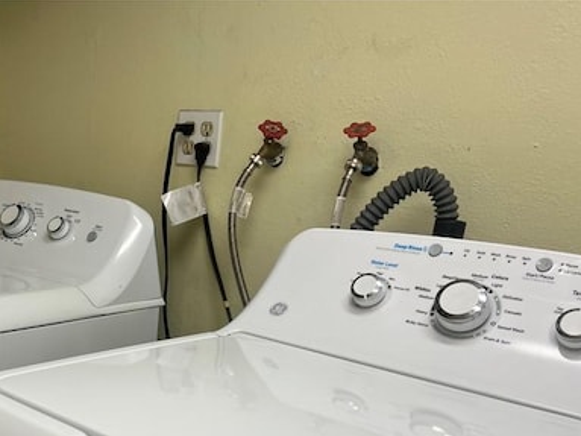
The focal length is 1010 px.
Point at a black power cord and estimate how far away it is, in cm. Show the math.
Pixel: (164, 221)
Edge pixels: (164, 336), (176, 123)
Span in the image = sqrt((176 - 164)^2 + (336 - 123)^2) = 213 px
True span ≈ 37.7 cm
Distance from the camera = focal length * true span / span in the image = 1010 * 37.7 / 213 = 178.8 cm
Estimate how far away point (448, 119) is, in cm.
147.3
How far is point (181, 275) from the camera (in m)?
1.871
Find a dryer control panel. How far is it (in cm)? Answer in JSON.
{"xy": [43, 233], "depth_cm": 175.7}
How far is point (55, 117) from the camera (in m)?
2.077
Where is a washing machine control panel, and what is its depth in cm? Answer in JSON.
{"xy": [466, 318], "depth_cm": 126.5}
